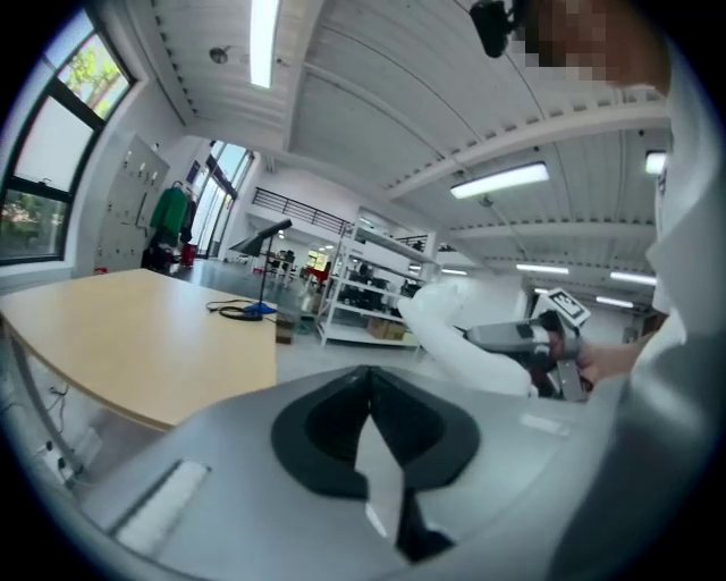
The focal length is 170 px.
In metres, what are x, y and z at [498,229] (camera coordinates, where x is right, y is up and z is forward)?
(2.510, 1.030, 2.702)

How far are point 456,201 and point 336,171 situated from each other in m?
2.073

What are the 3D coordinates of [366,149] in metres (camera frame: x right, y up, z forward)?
(-0.002, 1.851, 1.985)

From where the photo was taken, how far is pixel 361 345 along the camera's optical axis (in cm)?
270.3

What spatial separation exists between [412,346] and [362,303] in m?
1.501

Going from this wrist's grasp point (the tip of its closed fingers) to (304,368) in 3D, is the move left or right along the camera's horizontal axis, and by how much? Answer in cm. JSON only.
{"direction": "left", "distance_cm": 66.6}

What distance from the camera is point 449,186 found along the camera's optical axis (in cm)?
226.5

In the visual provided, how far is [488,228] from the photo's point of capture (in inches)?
113.93

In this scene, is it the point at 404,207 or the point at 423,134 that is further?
the point at 404,207

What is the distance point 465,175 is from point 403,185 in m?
0.980

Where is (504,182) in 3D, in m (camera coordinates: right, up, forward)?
(1.397, 1.036, 1.300)

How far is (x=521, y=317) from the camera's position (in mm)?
4023

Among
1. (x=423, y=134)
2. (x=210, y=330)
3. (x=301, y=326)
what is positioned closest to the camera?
(x=210, y=330)

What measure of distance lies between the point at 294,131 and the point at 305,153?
1.432 feet

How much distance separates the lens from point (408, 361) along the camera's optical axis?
101.58 inches

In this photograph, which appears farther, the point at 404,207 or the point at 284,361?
the point at 404,207

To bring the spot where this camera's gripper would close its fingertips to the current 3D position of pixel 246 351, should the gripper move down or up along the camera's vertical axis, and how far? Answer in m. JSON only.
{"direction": "down", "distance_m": 0.168}

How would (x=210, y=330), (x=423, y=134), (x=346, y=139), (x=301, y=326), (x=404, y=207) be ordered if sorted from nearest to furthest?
(x=210, y=330), (x=423, y=134), (x=346, y=139), (x=301, y=326), (x=404, y=207)

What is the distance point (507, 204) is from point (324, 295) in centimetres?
331.0

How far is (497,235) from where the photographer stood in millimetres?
2758

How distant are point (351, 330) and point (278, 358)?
4.487 ft

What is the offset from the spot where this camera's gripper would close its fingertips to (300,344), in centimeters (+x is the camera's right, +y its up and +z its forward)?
(-89.5, -75.3, 198.5)

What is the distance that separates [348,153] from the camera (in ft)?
7.095

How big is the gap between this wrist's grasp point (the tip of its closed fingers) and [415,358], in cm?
308.3

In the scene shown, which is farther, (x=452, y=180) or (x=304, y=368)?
(x=452, y=180)

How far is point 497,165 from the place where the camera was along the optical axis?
57.36 inches

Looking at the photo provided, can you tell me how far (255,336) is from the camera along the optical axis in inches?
22.87
